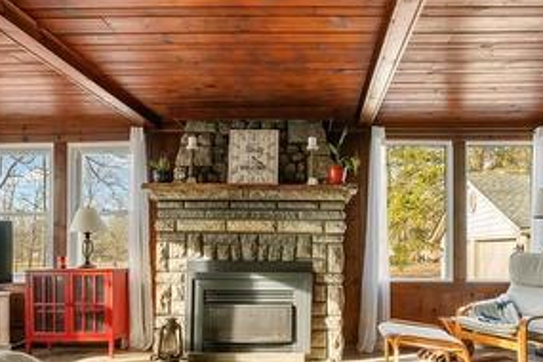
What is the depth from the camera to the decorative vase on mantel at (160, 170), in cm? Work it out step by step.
Edges: (162, 154), (162, 183)
Physical span across the line of sight ≈ 25.8 cm
Span in the image = 183 - 154 = 29 px
Focal length ≈ 510 px
Depth = focal length · physical span / span in the image = 510 · 25.8 / 29 = 453.7 cm
